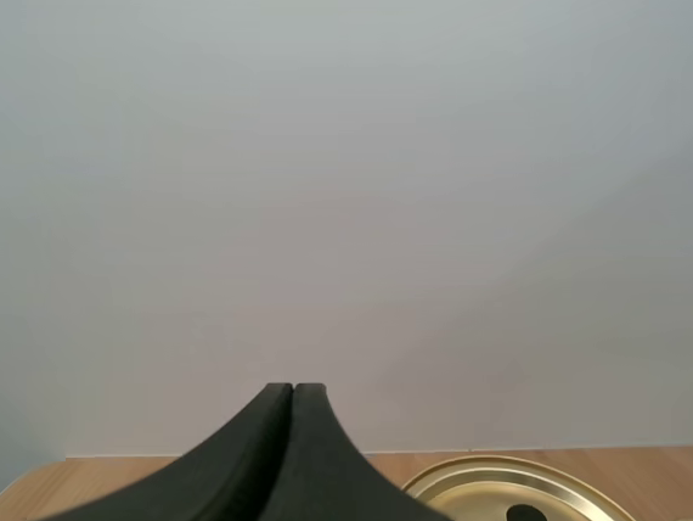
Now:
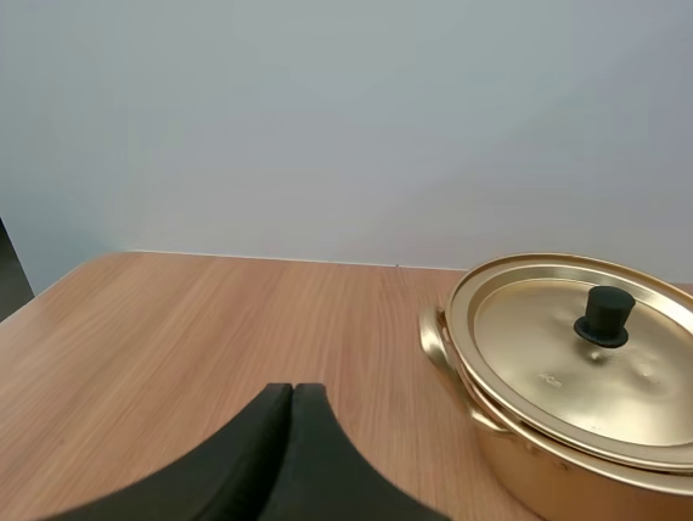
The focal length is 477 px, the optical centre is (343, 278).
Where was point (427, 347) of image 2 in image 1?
out of view
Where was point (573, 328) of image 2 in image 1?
out of view
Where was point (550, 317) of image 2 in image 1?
out of view
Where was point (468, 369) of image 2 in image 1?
out of view
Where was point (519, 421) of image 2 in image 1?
out of view
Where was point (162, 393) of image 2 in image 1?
out of view
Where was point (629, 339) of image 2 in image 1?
out of view
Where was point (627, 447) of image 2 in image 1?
out of view
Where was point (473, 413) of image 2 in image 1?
out of view
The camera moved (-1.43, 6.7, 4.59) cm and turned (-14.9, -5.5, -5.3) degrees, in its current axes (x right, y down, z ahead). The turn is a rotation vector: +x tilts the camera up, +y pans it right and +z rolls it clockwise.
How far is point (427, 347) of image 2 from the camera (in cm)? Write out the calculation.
In image 1: out of view, so can't triangulate
Depth by eye ≈ 24.9 cm
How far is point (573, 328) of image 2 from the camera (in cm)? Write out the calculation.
In image 1: out of view, so can't triangulate
Depth by eye ≈ 25.8 cm
